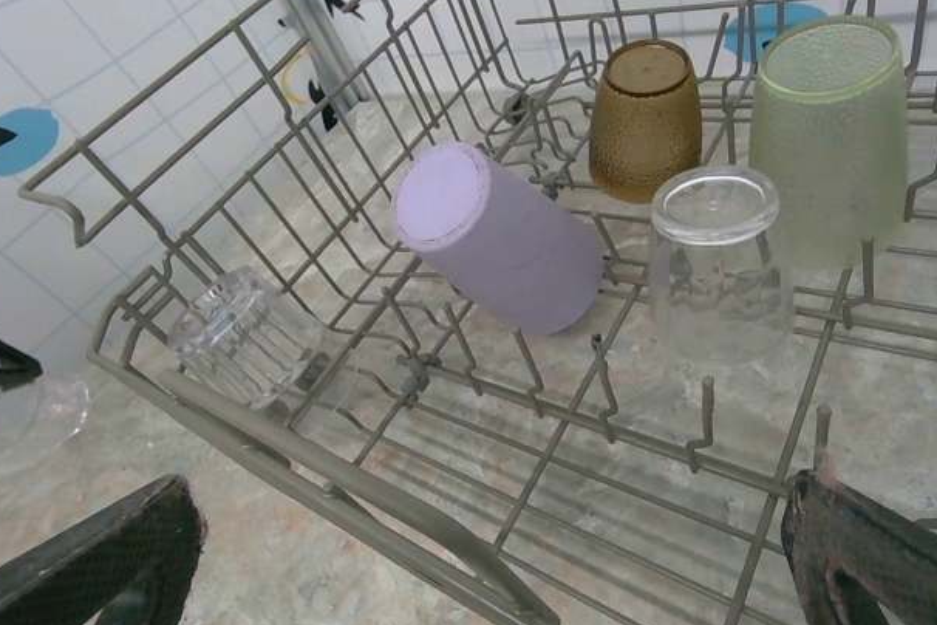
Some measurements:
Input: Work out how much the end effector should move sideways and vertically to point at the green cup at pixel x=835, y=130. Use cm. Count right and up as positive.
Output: (15.6, 1.7)
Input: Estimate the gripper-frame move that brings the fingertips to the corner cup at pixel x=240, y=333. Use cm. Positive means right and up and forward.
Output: (-14.2, -10.5, 23.0)
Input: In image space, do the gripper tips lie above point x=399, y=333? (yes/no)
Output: no
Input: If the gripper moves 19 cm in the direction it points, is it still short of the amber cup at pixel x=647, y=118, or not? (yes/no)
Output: yes
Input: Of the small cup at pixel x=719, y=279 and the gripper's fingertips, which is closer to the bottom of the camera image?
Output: the gripper's fingertips
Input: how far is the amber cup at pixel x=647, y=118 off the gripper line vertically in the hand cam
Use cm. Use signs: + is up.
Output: 0.7
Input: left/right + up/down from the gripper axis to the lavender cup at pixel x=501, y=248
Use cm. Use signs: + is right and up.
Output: (0.7, -4.5)
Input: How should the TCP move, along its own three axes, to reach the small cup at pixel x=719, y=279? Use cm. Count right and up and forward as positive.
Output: (10.8, -4.7, 18.4)
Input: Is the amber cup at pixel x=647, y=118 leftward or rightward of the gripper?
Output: right
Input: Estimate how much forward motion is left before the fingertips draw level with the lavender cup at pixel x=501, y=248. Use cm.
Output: 21.6
